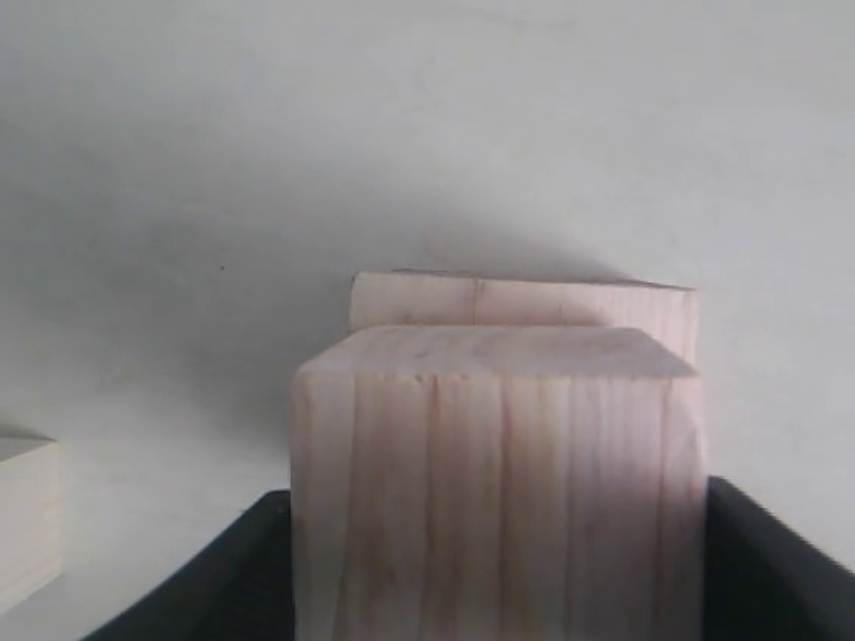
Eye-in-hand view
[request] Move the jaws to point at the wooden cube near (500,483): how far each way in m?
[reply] The lateral and vertical move bringing the gripper in line with the wooden cube near (500,483) is 0.001 m to the right and 0.018 m up.
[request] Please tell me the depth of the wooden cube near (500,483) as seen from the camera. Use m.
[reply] Judging by eye, the wooden cube near (500,483) is 0.104 m from the camera.
